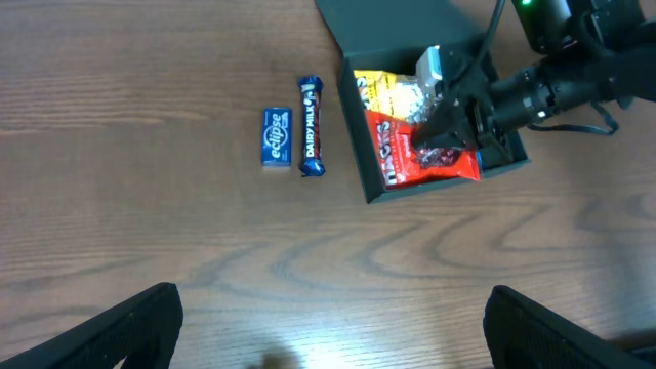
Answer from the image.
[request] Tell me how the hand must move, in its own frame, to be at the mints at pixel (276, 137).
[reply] 7.2 centimetres left; 6.8 centimetres down; 35.7 centimetres forward
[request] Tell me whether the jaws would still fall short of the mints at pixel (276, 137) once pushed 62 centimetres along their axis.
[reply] no
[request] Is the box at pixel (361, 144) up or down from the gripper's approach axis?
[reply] down
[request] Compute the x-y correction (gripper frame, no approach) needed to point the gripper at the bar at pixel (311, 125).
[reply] 2.6 centimetres left; 5.4 centimetres down
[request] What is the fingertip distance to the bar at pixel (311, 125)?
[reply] roughly 37.0 centimetres
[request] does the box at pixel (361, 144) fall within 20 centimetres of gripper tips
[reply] no
